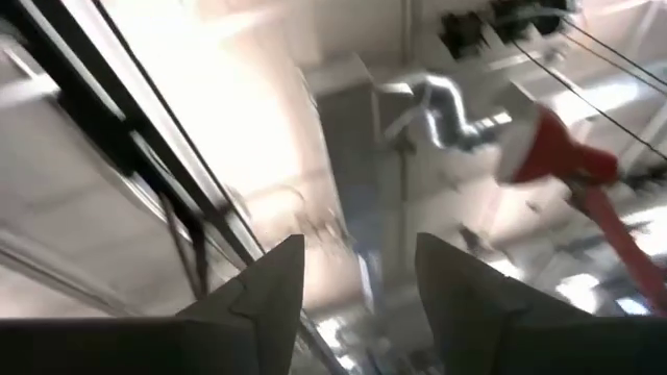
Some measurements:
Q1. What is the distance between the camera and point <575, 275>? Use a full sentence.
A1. In camera coordinates, point <575, 275> has a depth of 504.3 cm.

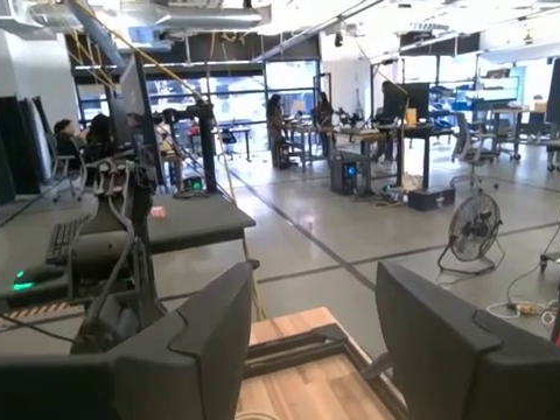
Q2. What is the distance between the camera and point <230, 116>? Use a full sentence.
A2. In camera coordinates, point <230, 116> has a depth of 580.9 cm.

